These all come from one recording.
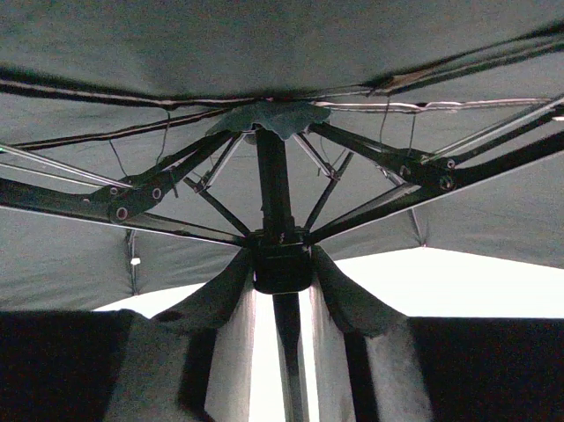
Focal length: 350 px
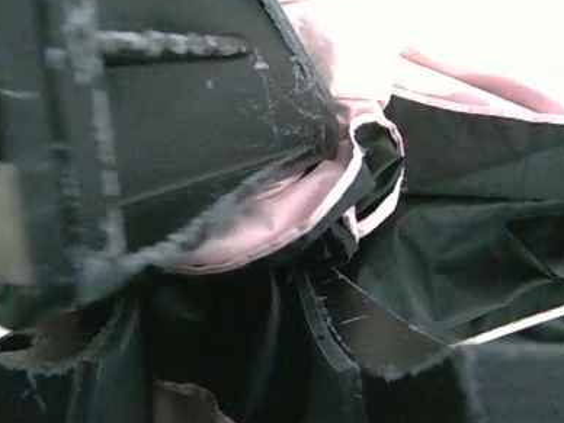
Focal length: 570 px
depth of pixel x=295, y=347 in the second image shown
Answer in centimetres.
It's about 9.9 cm away.
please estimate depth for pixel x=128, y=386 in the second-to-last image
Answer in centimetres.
Around 3.0 cm.
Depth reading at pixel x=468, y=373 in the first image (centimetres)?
Maybe 3.0 cm.
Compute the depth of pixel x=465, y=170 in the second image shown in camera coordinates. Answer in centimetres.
Roughly 17.5 cm from the viewpoint.
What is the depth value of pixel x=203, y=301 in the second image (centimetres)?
The camera is 11.2 cm from pixel x=203, y=301 in the second image.
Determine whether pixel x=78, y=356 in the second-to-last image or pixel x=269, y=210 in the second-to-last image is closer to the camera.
Closer: pixel x=78, y=356 in the second-to-last image
